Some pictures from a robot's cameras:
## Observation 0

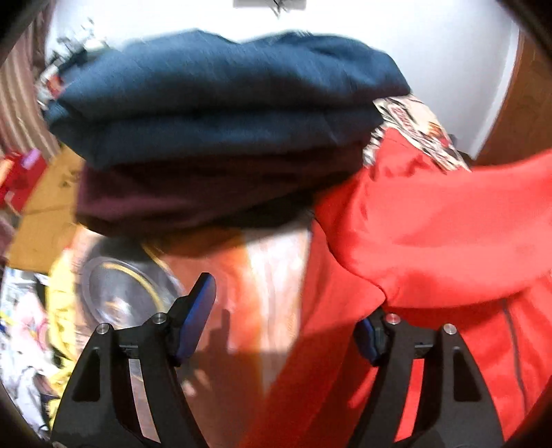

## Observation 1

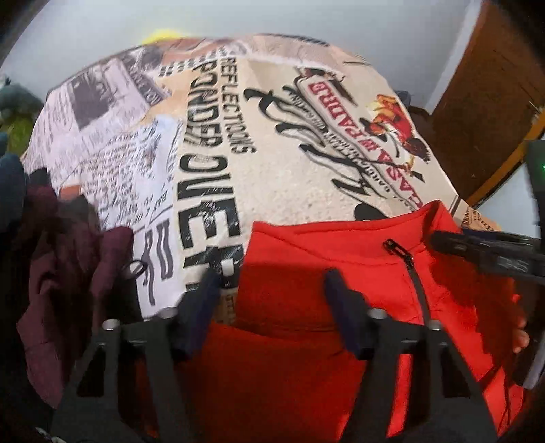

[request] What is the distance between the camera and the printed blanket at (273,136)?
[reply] approx. 8.1 inches
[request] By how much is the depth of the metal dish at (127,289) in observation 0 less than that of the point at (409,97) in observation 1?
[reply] 32.4 inches
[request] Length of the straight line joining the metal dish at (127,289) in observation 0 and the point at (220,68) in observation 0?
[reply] approx. 7.1 inches
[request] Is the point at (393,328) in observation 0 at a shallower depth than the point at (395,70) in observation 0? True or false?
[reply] true
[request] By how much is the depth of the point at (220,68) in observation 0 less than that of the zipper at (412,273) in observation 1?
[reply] 2.0 inches
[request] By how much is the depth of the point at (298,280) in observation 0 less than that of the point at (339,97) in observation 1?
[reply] 4.1 inches
